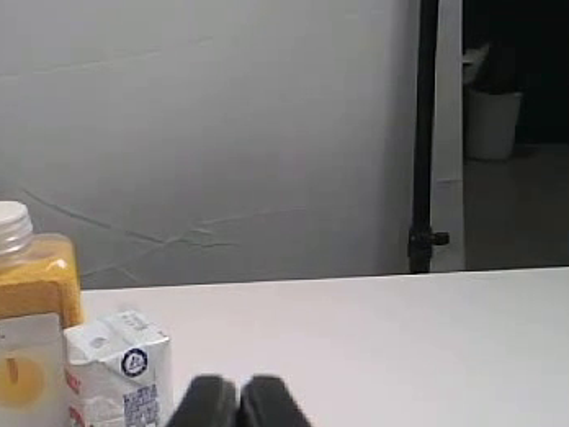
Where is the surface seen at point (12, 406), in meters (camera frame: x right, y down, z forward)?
(-0.155, 0.110, 0.445)

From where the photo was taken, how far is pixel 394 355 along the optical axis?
0.580m

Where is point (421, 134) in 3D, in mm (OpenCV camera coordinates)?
(149, -86, 905)

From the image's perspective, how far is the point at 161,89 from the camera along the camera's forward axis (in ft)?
2.937

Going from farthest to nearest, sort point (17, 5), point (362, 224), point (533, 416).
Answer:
point (362, 224) > point (17, 5) > point (533, 416)

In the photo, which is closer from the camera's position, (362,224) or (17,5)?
(17,5)

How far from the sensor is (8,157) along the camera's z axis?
0.899 metres

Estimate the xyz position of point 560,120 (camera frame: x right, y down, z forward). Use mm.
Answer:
(1234, -416, 3780)

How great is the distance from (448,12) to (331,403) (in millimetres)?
543

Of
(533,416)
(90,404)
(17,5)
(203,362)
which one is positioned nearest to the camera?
(90,404)

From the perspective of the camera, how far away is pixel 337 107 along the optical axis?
923 millimetres

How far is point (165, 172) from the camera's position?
92.3cm

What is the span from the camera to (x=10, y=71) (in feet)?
2.859

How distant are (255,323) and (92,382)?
24.9cm

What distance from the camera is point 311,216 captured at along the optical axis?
3.149 ft

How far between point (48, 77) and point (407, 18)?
39.7 cm

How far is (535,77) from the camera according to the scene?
146.50 inches

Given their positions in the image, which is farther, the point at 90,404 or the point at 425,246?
the point at 425,246

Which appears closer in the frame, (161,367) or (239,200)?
(161,367)

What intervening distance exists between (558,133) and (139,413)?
12.009 feet

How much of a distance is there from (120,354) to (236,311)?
257 mm

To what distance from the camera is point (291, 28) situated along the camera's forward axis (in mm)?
891

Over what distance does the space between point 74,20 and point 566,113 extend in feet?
10.751
